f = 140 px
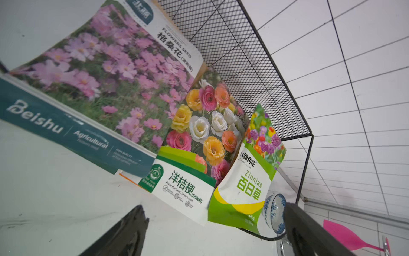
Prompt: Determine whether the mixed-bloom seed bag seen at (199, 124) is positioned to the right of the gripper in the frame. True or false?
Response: False.

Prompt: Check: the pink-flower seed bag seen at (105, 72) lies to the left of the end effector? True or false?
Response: True.

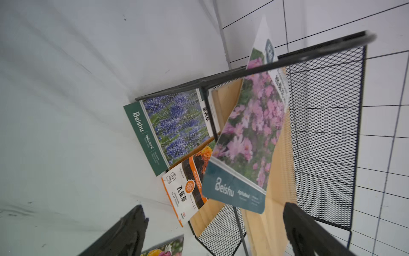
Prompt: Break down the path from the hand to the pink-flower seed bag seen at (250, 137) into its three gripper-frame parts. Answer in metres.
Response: 0.040 m to the right, 0.018 m up and 0.057 m forward.

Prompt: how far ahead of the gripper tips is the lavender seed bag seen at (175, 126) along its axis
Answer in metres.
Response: Something like 0.183 m.

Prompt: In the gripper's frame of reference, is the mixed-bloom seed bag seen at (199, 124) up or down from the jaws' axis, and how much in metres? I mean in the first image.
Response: Looks like 0.005 m up.

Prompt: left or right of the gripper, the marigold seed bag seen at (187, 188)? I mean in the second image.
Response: Left!

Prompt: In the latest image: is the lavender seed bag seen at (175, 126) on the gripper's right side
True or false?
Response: False.

